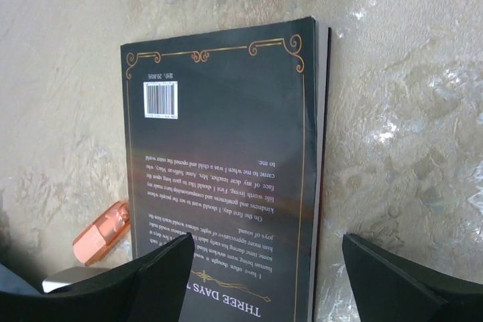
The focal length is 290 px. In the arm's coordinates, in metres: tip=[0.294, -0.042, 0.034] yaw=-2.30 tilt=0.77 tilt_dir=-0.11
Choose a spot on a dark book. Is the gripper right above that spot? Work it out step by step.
Dark book: pixel (231, 161)
Going straight down, the gripper lands at: (283, 226)
Offset right in the picture: about -0.033 m
Offset up in the picture: about 0.034 m
Picture right, in the arm's axes = (cos(yaw), sin(yaw)) = (cos(-2.30), sin(-2.30)) = (-0.666, -0.746)
Picture up, in the arm's axes = (-sin(yaw), cos(yaw)) = (0.746, -0.666)
Move = offset right * picture right + offset up * picture up = -0.033 * (-0.666, -0.746) + 0.034 * (0.746, -0.666) = (0.047, 0.002) m
Target = tip + move = (0.294, -0.042) + (0.047, 0.002) = (0.341, -0.040) m
Distance to move = sqrt(0.047^2 + 0.002^2) = 0.047 m
Lined up (within 0.02 m)? 0.047 >= 0.02, so no
